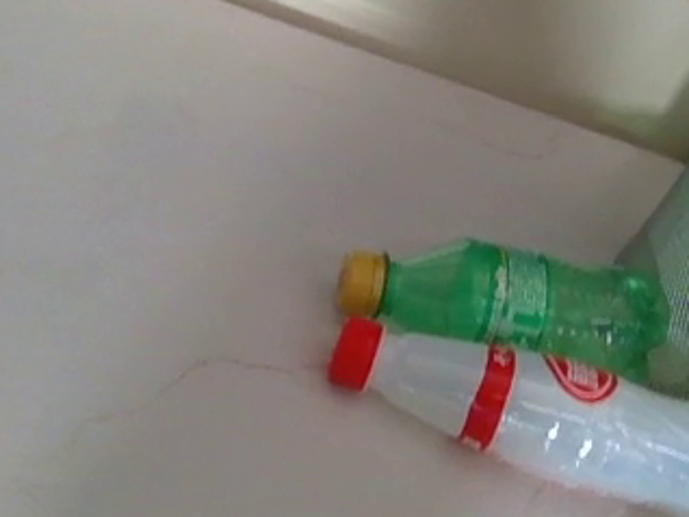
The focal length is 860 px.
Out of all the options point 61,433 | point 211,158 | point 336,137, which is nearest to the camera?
point 61,433

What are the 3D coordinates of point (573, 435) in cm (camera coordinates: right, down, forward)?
(9.7, 7.5, 35.2)

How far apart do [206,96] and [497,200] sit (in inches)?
7.29

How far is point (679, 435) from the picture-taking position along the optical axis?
1.173ft

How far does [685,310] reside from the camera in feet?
1.35

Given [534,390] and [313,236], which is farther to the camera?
[313,236]

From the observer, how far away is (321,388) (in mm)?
375

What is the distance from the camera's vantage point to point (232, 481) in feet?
1.08

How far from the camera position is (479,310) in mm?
382

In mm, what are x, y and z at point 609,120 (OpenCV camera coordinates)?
(219, -115, 682)

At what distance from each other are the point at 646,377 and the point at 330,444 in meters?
0.17

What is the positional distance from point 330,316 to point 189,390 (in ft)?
0.27

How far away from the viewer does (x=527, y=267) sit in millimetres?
392

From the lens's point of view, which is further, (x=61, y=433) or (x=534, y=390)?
(x=534, y=390)

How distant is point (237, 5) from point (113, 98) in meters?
0.15

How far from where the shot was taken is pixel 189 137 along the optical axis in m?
0.46

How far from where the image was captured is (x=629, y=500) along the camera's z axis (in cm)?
36.8

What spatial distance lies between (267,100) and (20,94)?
0.14m

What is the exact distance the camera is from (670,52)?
639 mm

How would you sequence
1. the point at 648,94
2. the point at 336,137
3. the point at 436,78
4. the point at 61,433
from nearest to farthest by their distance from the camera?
the point at 61,433 → the point at 336,137 → the point at 436,78 → the point at 648,94

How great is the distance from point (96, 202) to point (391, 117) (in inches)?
8.47

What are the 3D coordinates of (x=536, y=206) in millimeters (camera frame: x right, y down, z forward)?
(125, -34, 546)

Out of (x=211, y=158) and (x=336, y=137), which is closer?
(x=211, y=158)
